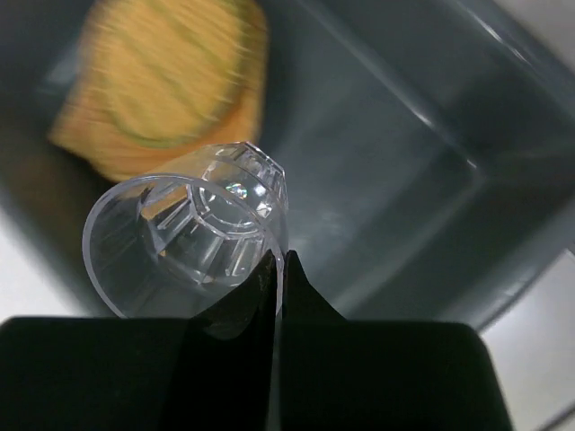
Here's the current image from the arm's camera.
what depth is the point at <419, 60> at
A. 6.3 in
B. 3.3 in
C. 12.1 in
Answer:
C
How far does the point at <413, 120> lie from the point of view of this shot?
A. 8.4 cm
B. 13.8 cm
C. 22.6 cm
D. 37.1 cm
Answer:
D
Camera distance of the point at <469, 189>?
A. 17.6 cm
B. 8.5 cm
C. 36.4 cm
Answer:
C
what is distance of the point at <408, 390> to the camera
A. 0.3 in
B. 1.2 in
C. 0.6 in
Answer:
B
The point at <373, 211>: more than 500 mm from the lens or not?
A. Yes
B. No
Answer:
B
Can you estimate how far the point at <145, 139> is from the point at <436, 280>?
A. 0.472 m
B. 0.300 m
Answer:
B
